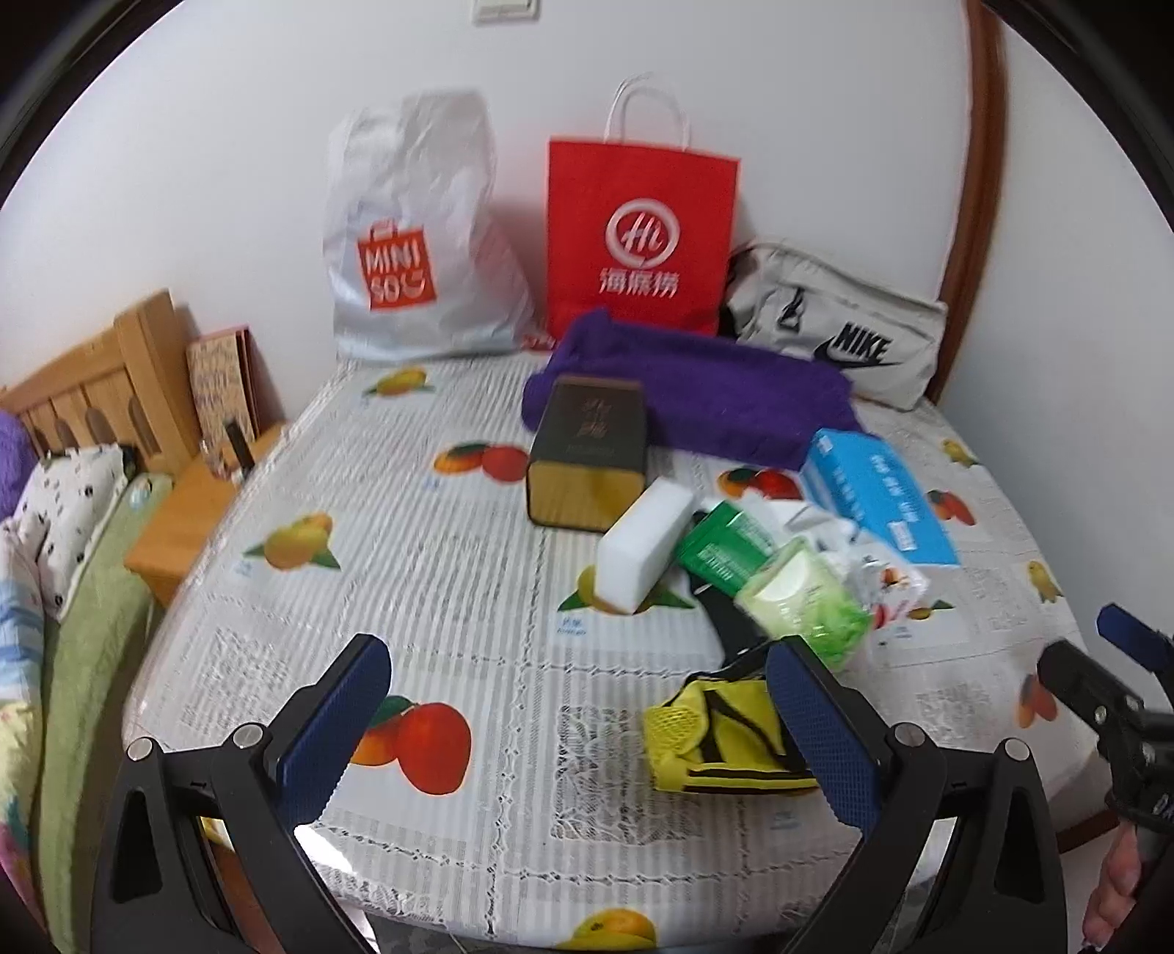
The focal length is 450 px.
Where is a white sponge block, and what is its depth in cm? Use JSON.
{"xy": [633, 551], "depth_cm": 25.4}
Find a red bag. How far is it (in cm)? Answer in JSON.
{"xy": [642, 220], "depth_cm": 45.2}
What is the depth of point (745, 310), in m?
0.54
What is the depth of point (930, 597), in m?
0.27
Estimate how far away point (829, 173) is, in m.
0.47
